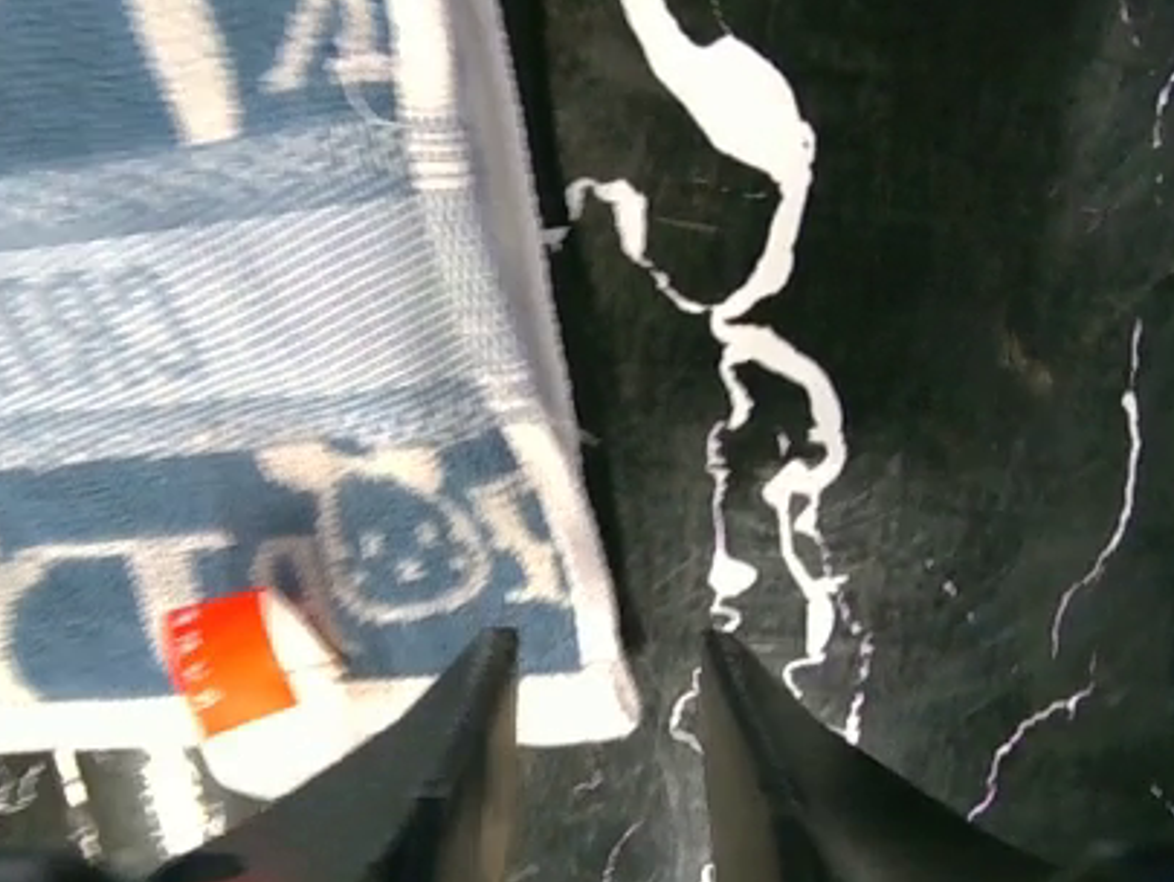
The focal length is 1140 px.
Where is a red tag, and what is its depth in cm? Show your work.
Location: (218, 651)
Edge pixels: (204, 605), (246, 720)
Span in pixels = √((246 − 204)² + (720 − 605)²) = 122 px
True span ≈ 1.8 cm
Depth = focal length × true span / span in pixels = 1140 × 1.8 / 122 = 16.8 cm
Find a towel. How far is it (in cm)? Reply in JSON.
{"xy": [117, 297], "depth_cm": 16.0}
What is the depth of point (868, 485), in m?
0.166
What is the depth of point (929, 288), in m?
0.149
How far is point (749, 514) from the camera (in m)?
0.171
